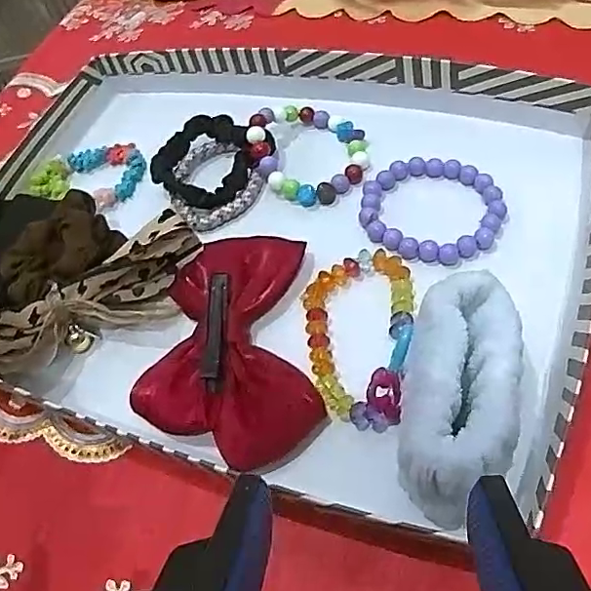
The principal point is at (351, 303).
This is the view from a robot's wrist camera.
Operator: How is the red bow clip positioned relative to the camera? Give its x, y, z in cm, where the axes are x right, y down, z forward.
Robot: (-5.6, 1.9, 23.8)
